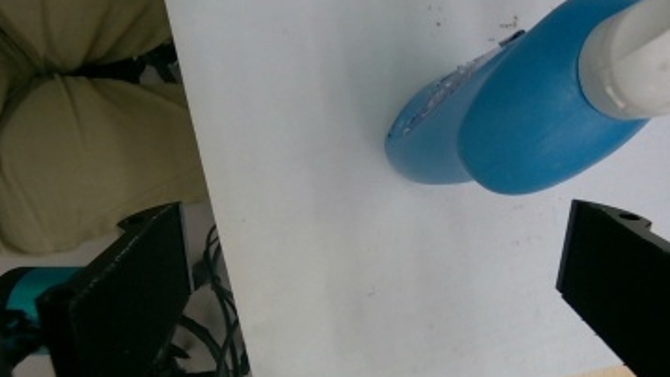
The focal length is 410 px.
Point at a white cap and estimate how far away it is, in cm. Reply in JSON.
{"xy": [652, 55], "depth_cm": 9.7}
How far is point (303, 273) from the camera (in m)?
0.300
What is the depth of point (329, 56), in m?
0.289
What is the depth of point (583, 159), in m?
0.133
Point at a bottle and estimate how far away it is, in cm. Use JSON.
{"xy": [534, 111], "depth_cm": 12.9}
